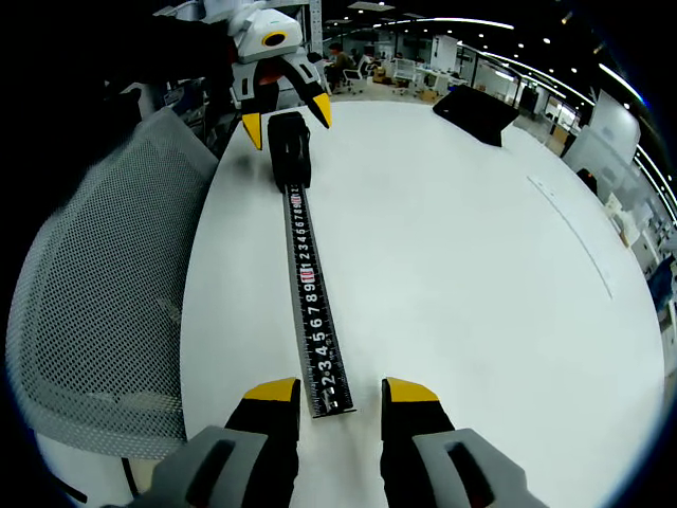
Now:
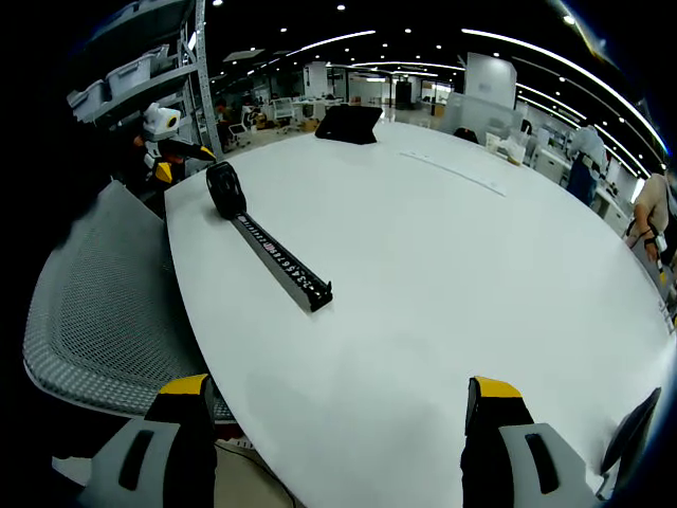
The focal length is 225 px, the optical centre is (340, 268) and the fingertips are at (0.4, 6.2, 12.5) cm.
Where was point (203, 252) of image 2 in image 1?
[234, 235]
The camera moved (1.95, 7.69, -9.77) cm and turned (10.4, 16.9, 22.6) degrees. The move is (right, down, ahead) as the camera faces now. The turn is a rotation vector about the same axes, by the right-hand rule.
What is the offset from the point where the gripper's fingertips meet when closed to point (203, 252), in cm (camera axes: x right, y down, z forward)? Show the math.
In image 1: (234, 235)
Lens distortion: large, but it mostly cancels out here
Corrected for the turn = (234, 235) rotated by (-10.4, -16.9, -22.6) degrees = (140, 341)
Disparity in y = 341 - 252 = 89 px
Pixels from centre = 341 - 268 = 73 px
Depth = (focal length * move down - pixels from centre * move ahead) / disparity = (225 * 7.69 - 73 * (-9.77)) / 89 = (1730.25 - (-713.21)) / 89 = 2443.46 / 89 = 27.5 cm
Right of the camera: about -19.4 cm
Down from the camera: about -2.2 cm
Offset = (right, down, depth) - fingertips = (-19.4, -2.2, 27.5) - (0.4, 6.2, 12.5) = (-19.8, -8.4, 15.0) cm
If I closed now, would that point be between the fingertips? no
